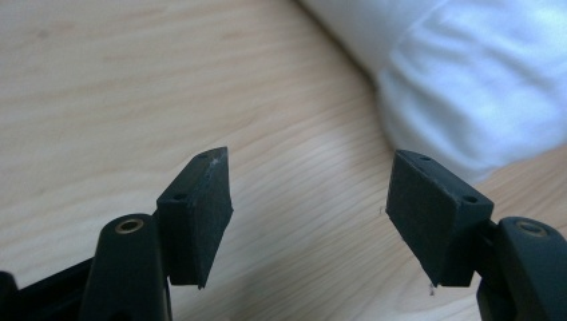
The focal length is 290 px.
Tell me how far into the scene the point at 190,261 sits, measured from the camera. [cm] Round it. about 8 centimetres
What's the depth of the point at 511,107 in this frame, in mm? about 173 millimetres
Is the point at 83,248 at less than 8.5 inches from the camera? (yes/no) yes
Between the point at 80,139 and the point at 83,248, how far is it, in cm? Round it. about 7 centimetres
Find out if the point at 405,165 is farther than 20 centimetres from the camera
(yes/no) no
